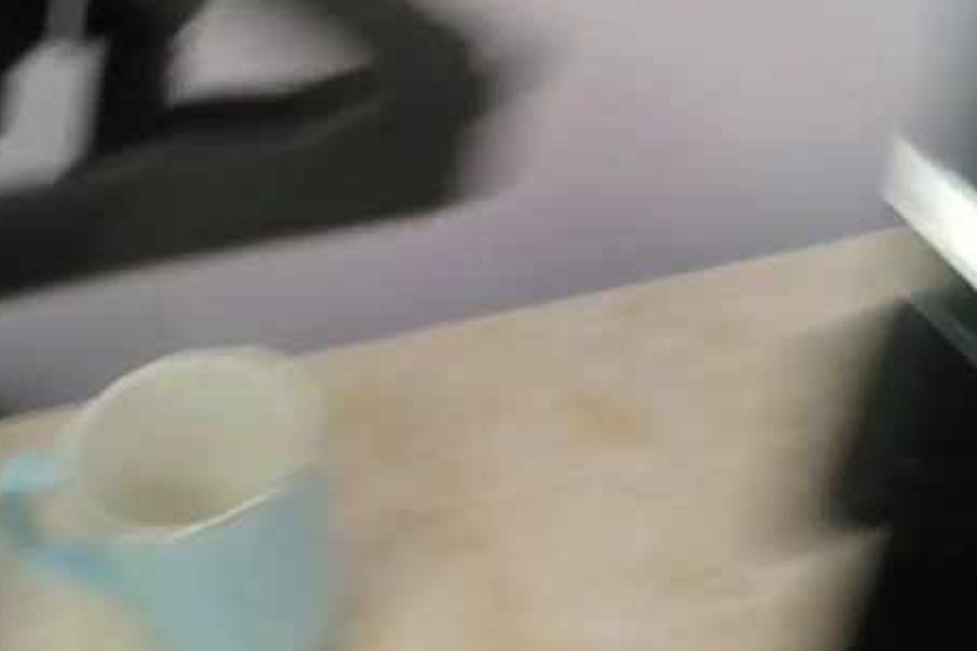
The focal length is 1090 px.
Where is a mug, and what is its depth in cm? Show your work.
Location: (187, 465)
Endpoints: (84, 408), (337, 592)
Size in pixels = sqrt((337 - 84)^2 + (592 - 408)^2) = 313 px
Real size: about 10.8 cm
Distance from the camera = focal length * real size / size in pixels = 1090 * 10.8 / 313 = 37.6 cm
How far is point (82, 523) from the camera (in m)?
0.315
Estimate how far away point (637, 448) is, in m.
0.477
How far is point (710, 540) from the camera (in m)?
0.435
